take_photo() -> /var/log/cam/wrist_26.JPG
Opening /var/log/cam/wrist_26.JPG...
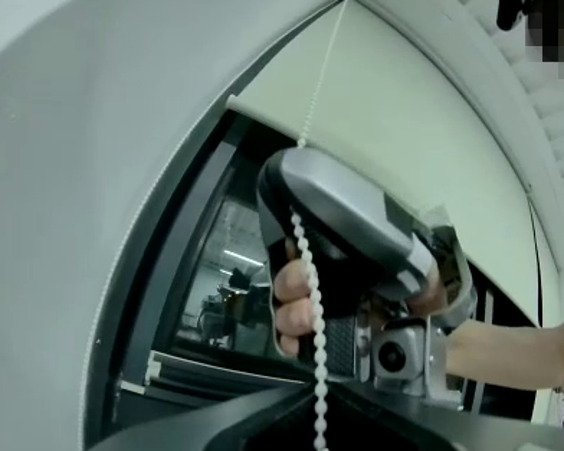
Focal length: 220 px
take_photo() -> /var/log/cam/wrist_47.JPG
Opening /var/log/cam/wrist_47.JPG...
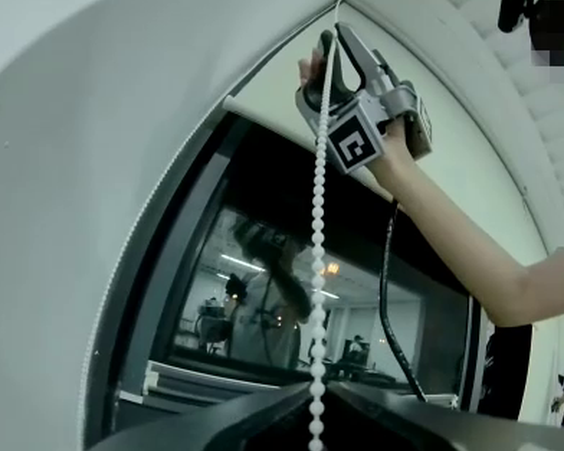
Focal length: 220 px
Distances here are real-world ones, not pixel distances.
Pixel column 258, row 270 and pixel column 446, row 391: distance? approx. 57.5 centimetres
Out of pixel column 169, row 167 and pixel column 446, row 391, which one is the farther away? pixel column 446, row 391
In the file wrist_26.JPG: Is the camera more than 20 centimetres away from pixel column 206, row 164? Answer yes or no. yes
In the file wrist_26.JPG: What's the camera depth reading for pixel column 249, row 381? approx. 23.4 centimetres
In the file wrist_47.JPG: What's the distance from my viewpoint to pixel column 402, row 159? approx. 23.0 centimetres
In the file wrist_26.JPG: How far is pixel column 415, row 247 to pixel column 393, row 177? approx. 33.6 centimetres
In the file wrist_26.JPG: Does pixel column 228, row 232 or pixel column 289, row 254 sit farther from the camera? pixel column 228, row 232
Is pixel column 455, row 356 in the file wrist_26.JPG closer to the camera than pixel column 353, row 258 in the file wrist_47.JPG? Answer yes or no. yes
